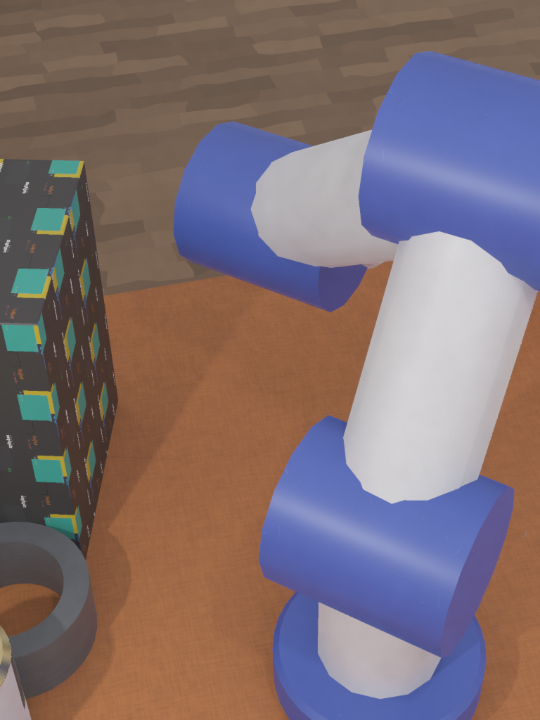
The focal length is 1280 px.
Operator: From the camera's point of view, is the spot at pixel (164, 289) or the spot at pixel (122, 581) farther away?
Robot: The spot at pixel (164, 289).
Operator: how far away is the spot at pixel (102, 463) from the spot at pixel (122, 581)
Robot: 10.4cm.
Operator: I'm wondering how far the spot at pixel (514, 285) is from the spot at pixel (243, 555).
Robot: 33.8cm.
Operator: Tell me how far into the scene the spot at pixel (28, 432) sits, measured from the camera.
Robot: 80.8cm.
